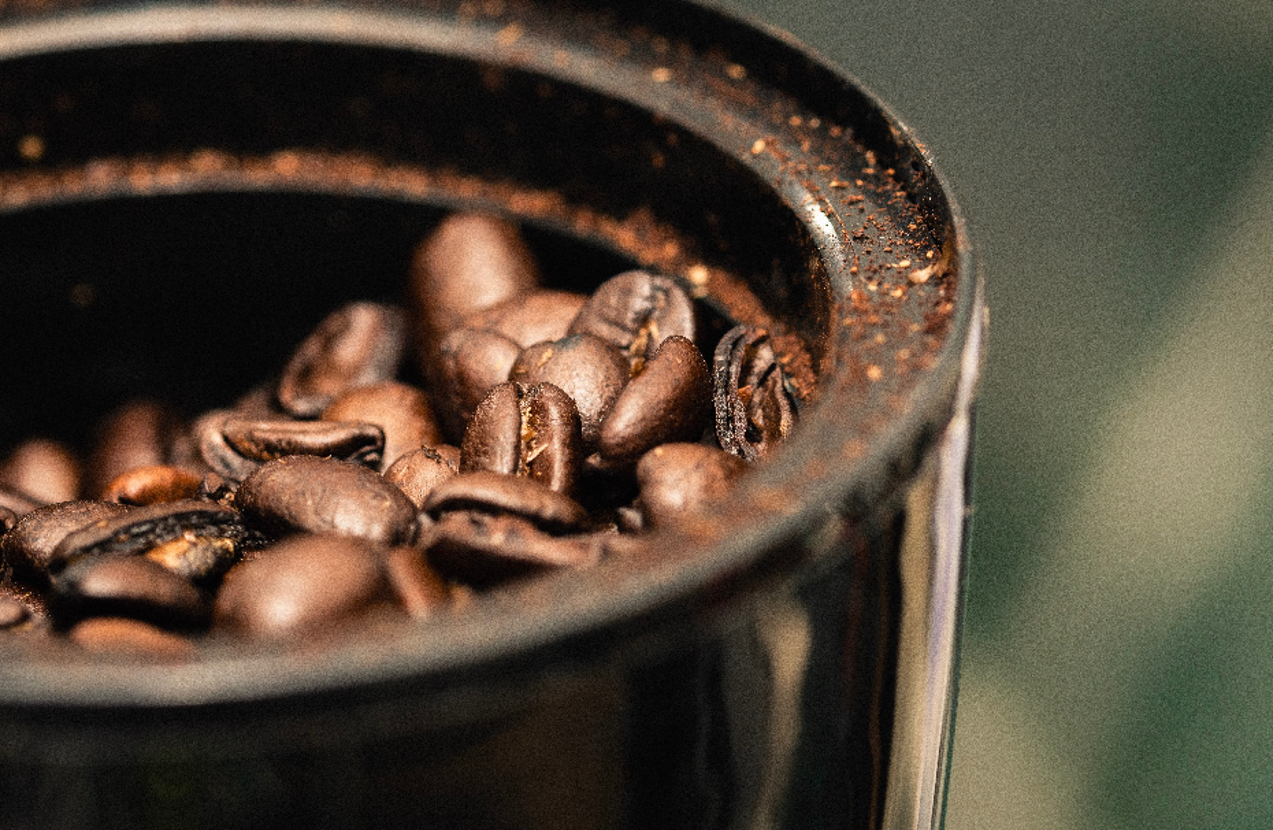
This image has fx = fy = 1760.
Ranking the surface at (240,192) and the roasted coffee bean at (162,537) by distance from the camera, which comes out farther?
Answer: surface at (240,192)
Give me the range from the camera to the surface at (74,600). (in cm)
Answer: 9.4
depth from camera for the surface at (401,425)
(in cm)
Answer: 12.2
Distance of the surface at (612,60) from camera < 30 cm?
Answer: Yes.
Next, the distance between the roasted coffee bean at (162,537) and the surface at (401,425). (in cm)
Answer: 2.3
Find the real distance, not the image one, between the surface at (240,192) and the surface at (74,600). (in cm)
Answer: 5.0
